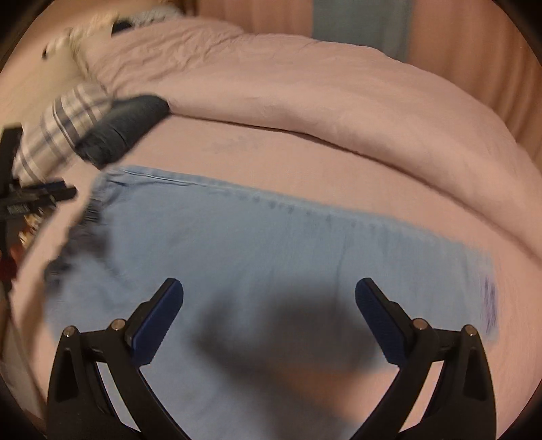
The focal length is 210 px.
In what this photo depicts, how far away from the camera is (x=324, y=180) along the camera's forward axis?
0.27 m

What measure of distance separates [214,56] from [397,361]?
35.84 inches

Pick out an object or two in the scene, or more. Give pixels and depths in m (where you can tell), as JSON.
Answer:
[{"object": "plaid pillow", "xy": [68, 128]}, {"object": "blurred dark grey folded blanket", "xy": [125, 128], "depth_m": 0.325}]

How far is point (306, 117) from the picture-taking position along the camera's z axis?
0.979 feet

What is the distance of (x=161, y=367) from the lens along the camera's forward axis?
0.473 feet

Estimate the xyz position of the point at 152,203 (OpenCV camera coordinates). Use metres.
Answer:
(-0.165, -0.023, 0.255)

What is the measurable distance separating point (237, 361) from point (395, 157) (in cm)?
33.0

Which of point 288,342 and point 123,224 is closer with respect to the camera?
point 288,342

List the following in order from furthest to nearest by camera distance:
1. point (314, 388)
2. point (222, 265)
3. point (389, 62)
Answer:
point (389, 62)
point (222, 265)
point (314, 388)

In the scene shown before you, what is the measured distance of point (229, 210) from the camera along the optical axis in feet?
0.82

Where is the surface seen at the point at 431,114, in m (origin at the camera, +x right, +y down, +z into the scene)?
(0.293, -0.195, 0.261)

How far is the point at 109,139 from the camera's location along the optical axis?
302mm

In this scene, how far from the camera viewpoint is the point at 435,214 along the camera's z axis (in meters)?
0.23

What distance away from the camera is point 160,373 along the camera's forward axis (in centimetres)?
14.0

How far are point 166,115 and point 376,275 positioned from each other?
54.8 cm

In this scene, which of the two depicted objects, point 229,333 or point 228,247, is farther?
point 228,247

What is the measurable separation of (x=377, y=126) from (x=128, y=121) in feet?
1.55

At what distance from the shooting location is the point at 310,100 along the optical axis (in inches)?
11.22
